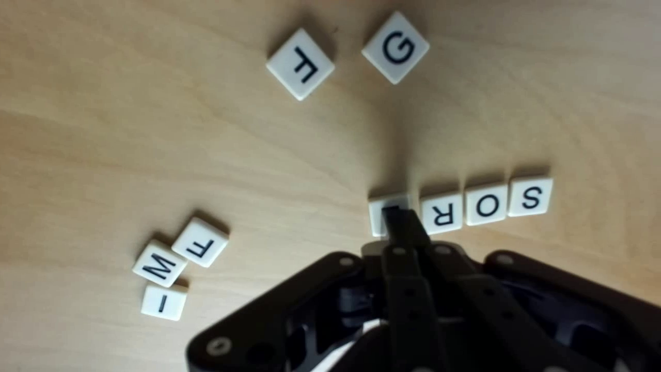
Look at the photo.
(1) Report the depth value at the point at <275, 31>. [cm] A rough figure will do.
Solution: The depth is 14 cm.
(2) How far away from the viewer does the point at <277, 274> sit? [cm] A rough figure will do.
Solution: About 18 cm from the camera.
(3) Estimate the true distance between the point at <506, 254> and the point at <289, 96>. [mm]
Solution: Straight line: 96 mm.
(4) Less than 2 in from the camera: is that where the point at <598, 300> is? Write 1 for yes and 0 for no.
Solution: 0
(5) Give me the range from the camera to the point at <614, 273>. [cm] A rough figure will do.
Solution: I'd say 20 cm.
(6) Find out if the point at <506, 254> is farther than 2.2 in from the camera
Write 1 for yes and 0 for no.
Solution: 1
